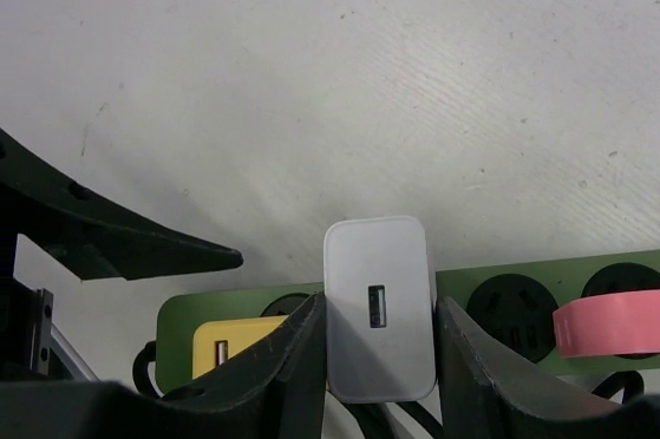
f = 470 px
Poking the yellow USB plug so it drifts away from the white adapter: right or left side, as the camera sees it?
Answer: right
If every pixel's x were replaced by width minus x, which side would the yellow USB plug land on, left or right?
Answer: right
